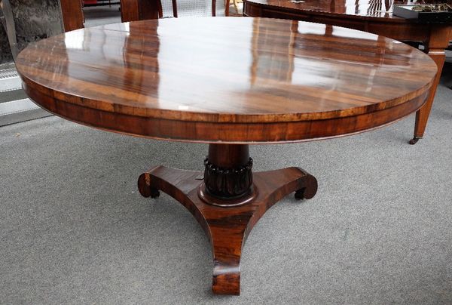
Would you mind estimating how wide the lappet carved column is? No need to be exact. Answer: 0.2 m
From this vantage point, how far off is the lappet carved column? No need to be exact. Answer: 2.6 m
